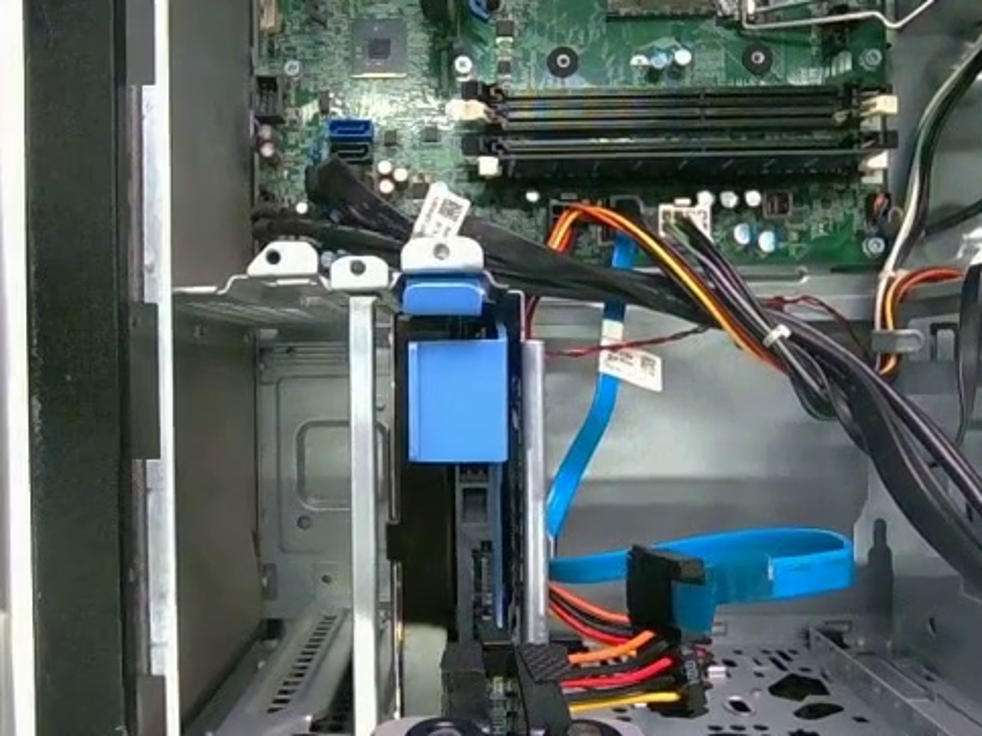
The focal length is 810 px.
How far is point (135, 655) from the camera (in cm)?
16.3
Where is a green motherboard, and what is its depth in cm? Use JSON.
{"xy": [578, 25], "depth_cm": 31.3}
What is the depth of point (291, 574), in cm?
32.8
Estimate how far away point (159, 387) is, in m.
0.16
